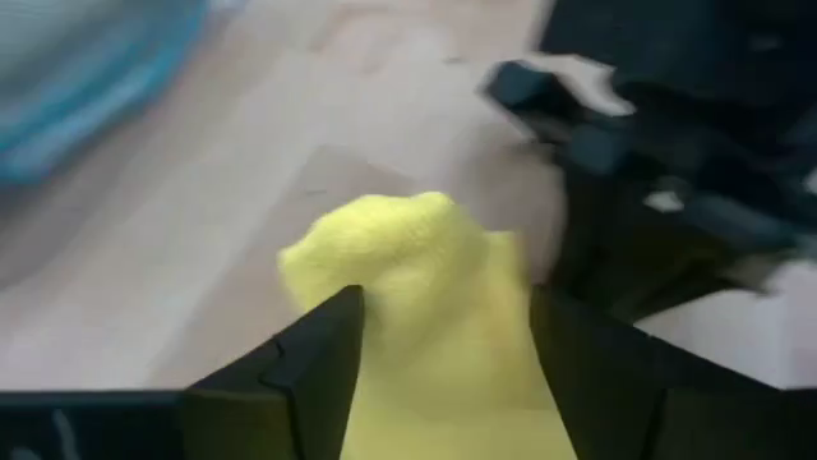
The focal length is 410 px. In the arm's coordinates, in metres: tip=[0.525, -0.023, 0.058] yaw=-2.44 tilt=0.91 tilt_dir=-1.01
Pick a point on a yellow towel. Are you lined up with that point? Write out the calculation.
Yellow towel: pixel (428, 276)
Where the gripper would land, going straight down: (427, 338)
Offset right in the picture ≈ -0.003 m
Offset up in the picture ≈ 0.014 m
Picture right, in the arm's axes = (cos(yaw), sin(yaw)) = (cos(-2.44), sin(-2.44)) = (-0.764, -0.645)
Picture up, in the arm's axes = (-sin(yaw), cos(yaw)) = (0.645, -0.764)
Move = offset right × picture right + offset up × picture up = -0.003 × (-0.764, -0.645) + 0.014 × (0.645, -0.764) = (0.011, -0.009) m
Goal = tip + move = (0.525, -0.023) + (0.011, -0.009) = (0.536, -0.032) m
Distance to move = √(0.011² + (-0.009)²) = 0.014 m
Lined up (within 0.02 m)? 0.014 < 0.02, so yes
